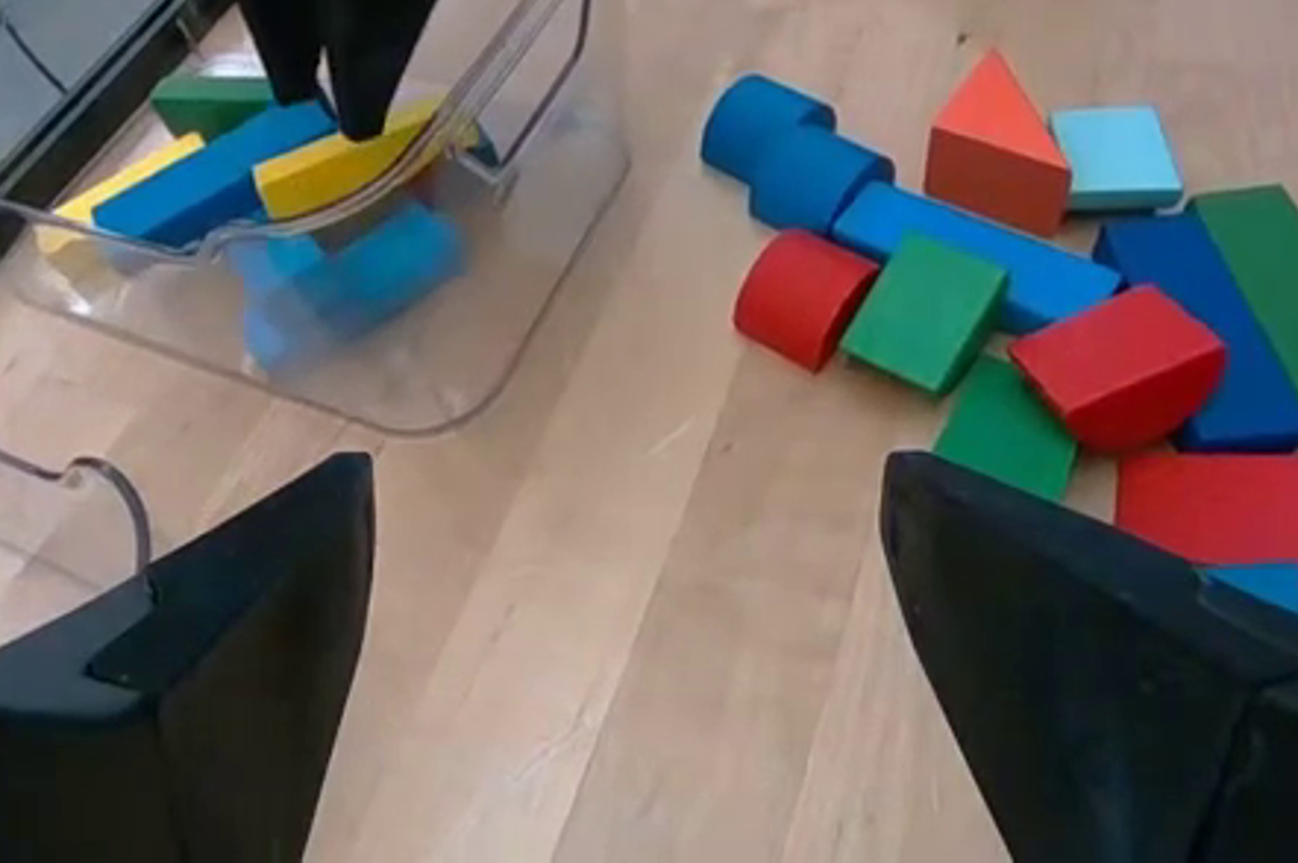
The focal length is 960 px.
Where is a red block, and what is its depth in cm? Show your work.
Position in the image: (1123, 365)
Edges: (1052, 405), (1210, 334)
Size in the image = √((1210 - 1052)² + (405 - 334)²) = 173 px
True size ≈ 4.0 cm
Depth = focal length × true size / size in the image = 960 × 4.0 / 173 = 22.2 cm
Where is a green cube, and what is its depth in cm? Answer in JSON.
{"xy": [1005, 438], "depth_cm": 23.4}
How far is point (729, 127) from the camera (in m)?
0.32
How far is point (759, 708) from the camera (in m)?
0.22
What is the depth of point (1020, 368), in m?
0.24
